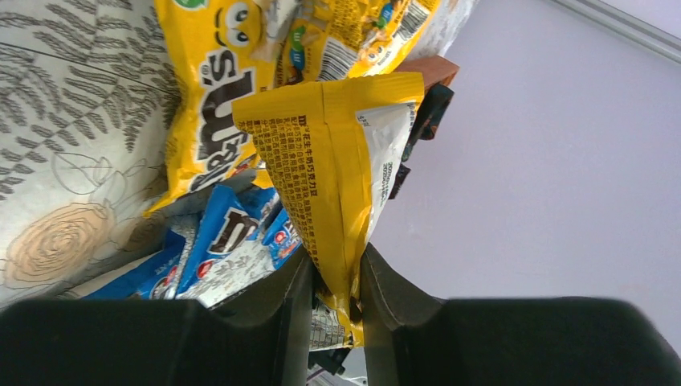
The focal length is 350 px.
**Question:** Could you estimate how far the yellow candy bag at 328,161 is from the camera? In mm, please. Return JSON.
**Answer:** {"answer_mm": 110}

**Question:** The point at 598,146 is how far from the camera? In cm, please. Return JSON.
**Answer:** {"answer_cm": 72.7}

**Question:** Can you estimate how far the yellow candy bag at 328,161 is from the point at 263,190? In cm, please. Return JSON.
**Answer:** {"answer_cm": 16.7}

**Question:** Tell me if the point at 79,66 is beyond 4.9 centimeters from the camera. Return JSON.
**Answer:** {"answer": true}

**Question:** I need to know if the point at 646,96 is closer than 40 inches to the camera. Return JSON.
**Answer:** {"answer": true}

